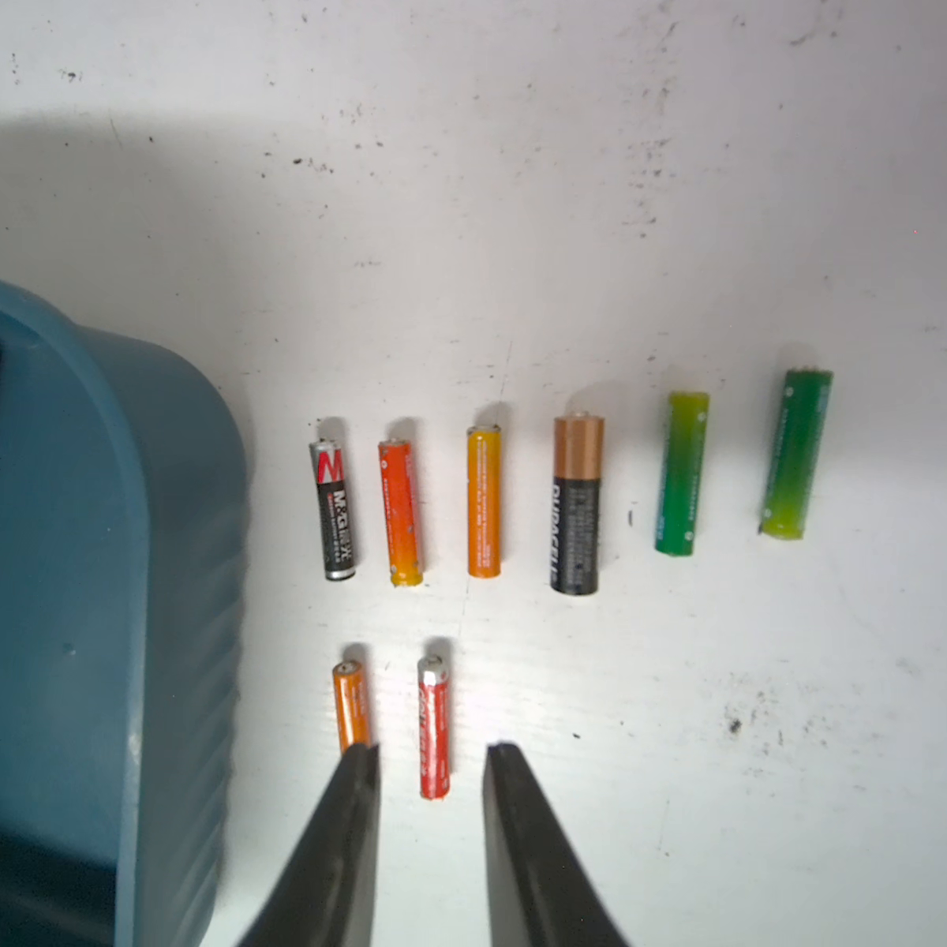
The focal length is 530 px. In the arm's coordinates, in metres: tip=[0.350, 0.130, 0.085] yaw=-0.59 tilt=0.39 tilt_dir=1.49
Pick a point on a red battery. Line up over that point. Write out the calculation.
Red battery: at (429, 668)
Going straight down, the gripper lands at: (465, 608)
Gap right in the image ≈ -0.011 m
Gap up in the image ≈ -0.017 m
Image right, in the arm's axes = (cos(yaw), sin(yaw)) = (cos(-0.59), sin(-0.59)) = (0.831, -0.556)
Image up, in the arm's axes = (-sin(yaw), cos(yaw)) = (0.556, 0.831)
Move = gap right × image right + gap up × image up = -0.011 × (0.831, -0.556) + (-0.017) × (0.556, 0.831) = (-0.019, -0.008) m
Target = tip + move = (0.350, 0.130) + (-0.019, -0.008) = (0.331, 0.122) m
Distance to move = √((-0.019)² + (-0.008)²) = 0.021 m
Lined up to begin with (within 0.02 m)? 0.021 ≥ 0.02, so no
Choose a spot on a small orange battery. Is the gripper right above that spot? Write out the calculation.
Small orange battery: at (398, 478)
Going straight down, the gripper lands at: (465, 608)
Gap right in the image ≈ -0.021 m
Gap up in the image ≈ 0.040 m
Image right, in the arm's axes = (cos(yaw), sin(yaw)) = (cos(-0.59), sin(-0.59)) = (0.831, -0.556)
Image up, in the arm's axes = (-sin(yaw), cos(yaw)) = (0.556, 0.831)
Move = gap right × image right + gap up × image up = -0.021 × (0.831, -0.556) + 0.040 × (0.556, 0.831) = (0.005, 0.045) m
Target = tip + move = (0.350, 0.130) + (0.005, 0.045) = (0.355, 0.175) m
Distance to move = √(0.005² + 0.045²) = 0.045 m
Lined up (within 0.02 m)? 0.045 ≥ 0.02, so no
